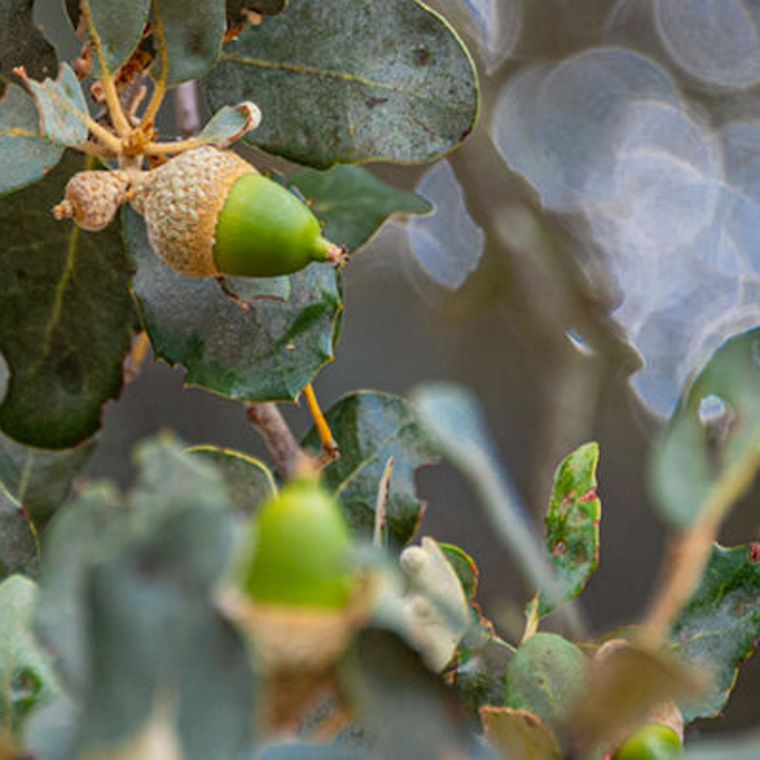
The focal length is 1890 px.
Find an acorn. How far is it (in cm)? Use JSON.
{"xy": [226, 219], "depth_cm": 21.2}
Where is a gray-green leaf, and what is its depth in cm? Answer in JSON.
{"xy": [351, 77], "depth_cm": 22.7}
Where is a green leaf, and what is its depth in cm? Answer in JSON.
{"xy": [50, 311], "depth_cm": 24.4}
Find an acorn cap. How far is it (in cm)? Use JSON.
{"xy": [188, 205], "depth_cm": 21.3}
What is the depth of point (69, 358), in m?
0.245
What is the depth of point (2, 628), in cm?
18.2
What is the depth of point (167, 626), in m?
0.146
